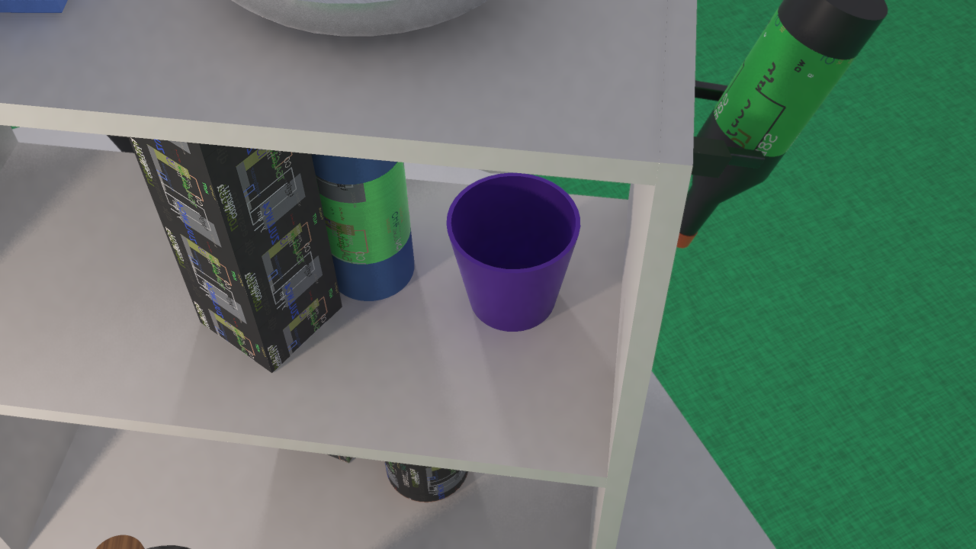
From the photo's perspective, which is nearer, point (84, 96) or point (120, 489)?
point (84, 96)

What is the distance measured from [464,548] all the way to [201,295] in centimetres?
34.9

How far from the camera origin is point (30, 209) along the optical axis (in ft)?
2.51

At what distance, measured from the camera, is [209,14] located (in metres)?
0.48

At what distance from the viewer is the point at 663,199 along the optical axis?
428 millimetres

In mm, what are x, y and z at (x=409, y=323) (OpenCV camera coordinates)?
(-52, 33, 695)

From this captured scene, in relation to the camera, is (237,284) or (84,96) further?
(237,284)

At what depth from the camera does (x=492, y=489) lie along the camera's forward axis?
2.988 ft

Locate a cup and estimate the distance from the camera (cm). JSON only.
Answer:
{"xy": [513, 239], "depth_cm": 70.7}

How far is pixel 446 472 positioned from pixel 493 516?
0.07 metres

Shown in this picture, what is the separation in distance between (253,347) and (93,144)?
66.0 centimetres

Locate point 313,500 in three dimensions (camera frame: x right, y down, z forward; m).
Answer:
(-0.153, 0.198, 0.906)

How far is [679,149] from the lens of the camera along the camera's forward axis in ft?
1.37

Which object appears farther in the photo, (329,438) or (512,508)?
(512,508)

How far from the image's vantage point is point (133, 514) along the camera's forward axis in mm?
900

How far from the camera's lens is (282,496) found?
90.9 cm

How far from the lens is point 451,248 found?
28.96 inches

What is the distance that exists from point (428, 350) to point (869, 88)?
2132 millimetres
